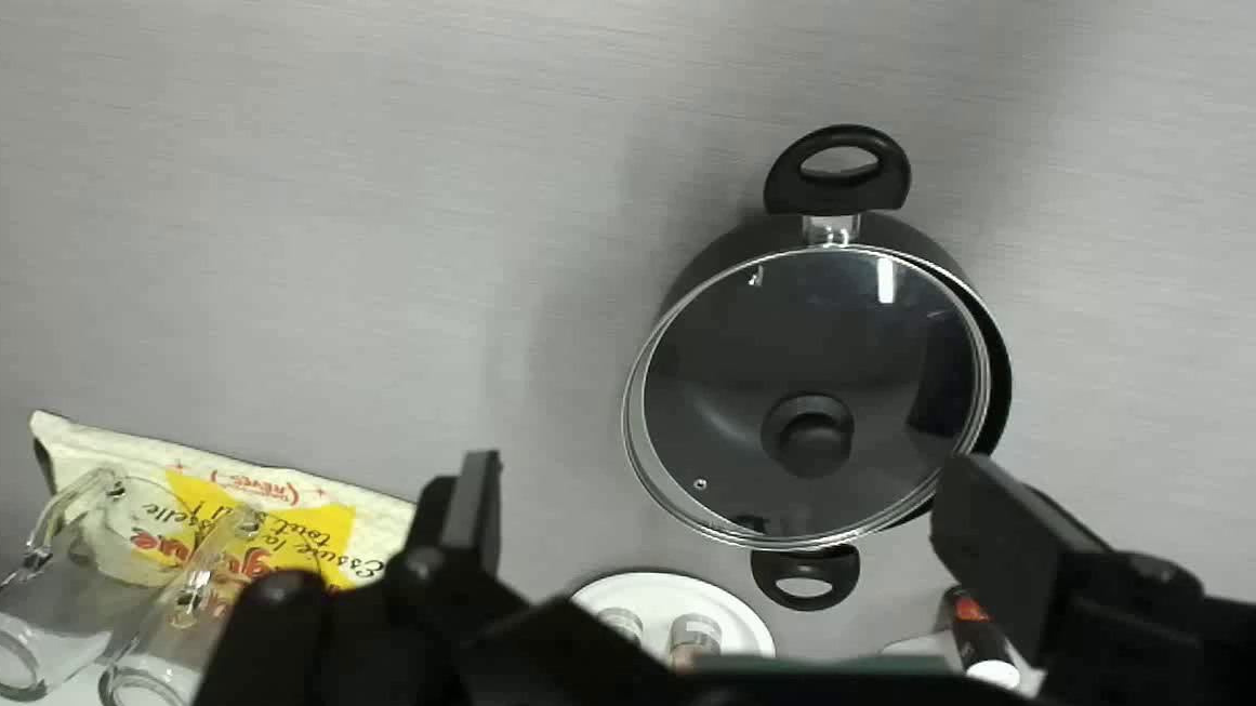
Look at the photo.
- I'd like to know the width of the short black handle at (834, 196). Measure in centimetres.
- Something like 5.3 centimetres.
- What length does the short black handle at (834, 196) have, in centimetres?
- I'd say 8.0 centimetres.
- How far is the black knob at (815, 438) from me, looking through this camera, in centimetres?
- It's about 51.2 centimetres away.
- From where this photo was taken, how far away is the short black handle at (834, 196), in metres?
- I'd say 0.472 metres.
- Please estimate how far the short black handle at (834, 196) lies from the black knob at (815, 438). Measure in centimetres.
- About 15.2 centimetres.
